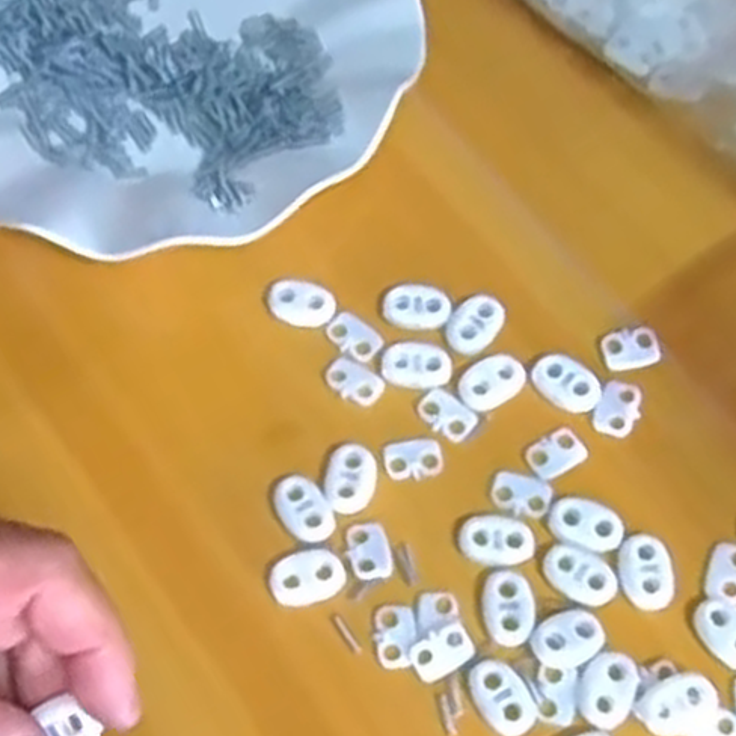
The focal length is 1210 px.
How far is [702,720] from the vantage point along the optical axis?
1.162ft

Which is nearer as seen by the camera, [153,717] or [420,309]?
[153,717]

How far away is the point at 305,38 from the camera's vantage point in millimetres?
445

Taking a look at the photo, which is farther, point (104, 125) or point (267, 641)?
point (104, 125)

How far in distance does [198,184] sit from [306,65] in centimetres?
6.6

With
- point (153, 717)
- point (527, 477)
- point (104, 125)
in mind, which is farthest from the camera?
point (104, 125)

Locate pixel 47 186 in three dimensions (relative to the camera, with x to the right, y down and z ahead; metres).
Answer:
(-0.111, -0.063, 0.411)

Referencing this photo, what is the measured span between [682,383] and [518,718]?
0.414ft

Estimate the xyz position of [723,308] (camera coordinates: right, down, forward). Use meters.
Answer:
(0.119, -0.020, 0.423)

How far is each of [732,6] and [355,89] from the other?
14.7cm

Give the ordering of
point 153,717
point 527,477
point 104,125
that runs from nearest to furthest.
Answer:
point 153,717 → point 527,477 → point 104,125

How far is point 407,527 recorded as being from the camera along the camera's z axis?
37.7 cm

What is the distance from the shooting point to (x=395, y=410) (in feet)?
1.288

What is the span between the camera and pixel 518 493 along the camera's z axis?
1.256ft

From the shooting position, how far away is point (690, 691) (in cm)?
35.6

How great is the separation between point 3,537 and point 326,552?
0.414 ft

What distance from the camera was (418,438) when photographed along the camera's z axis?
0.390 m

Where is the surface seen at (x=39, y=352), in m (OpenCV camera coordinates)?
(-0.109, -0.005, 0.395)

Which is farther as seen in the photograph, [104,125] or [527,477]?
[104,125]

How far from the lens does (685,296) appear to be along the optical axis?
1.391 feet

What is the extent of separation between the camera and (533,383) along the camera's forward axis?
0.399 meters

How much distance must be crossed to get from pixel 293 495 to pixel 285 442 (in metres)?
0.020

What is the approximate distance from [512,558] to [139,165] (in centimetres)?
18.8
